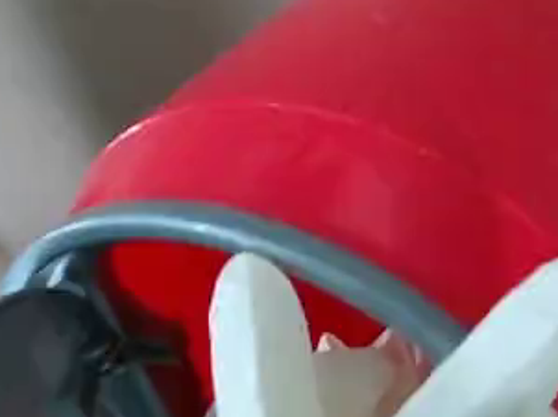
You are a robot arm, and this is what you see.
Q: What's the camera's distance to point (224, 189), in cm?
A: Approximately 14.6 centimeters.
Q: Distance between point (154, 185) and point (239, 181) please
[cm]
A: It comes to 2.1 centimeters.
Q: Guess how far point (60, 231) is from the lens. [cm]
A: Roughly 16.4 centimeters from the viewpoint.
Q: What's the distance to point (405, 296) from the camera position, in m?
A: It's roughly 0.131 meters from the lens.
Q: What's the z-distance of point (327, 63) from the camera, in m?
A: It's about 0.171 meters away.
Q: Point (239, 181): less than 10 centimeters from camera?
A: No.
